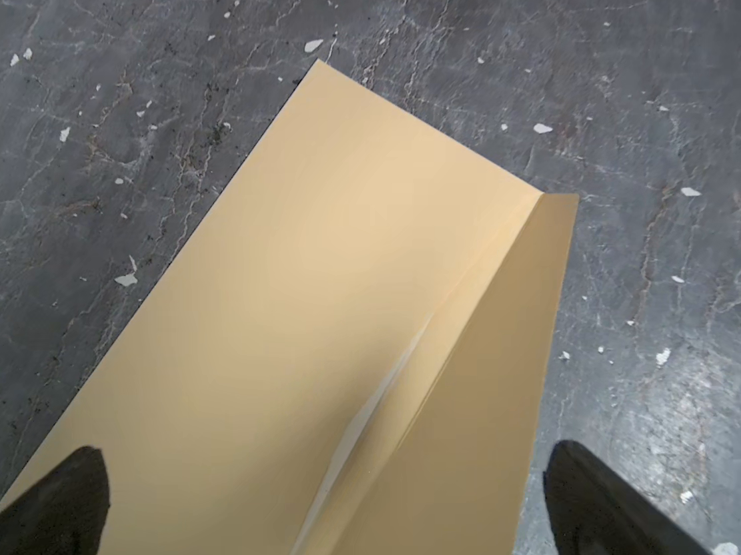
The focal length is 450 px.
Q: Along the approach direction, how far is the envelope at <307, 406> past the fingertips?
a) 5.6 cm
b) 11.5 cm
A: a) 5.6 cm
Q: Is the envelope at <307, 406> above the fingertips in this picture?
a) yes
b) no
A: a) yes
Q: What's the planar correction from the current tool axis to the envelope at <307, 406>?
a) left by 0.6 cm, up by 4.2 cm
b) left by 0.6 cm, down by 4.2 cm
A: b) left by 0.6 cm, down by 4.2 cm
